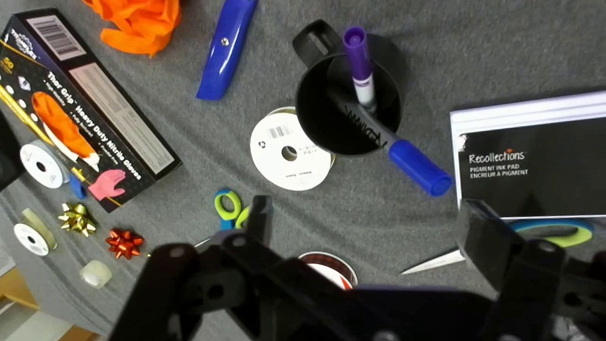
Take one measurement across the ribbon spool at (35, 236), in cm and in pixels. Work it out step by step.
True size ≈ 8.4 cm
Edges: (20, 221), (50, 250)
Size in the image = √((50 - 20)² + (250 - 221)²) = 42 px
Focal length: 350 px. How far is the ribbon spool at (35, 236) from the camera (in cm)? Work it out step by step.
Distance from the camera = focal length × true size / size in the image = 350 × 8.4 / 42 = 70.0 cm
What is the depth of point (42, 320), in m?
2.590
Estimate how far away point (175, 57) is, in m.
0.419
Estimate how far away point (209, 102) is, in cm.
43.5
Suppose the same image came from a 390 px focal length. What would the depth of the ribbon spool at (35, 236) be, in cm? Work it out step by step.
Distance from the camera = focal length × true size / size in the image = 390 × 8.4 / 42 = 78.0 cm
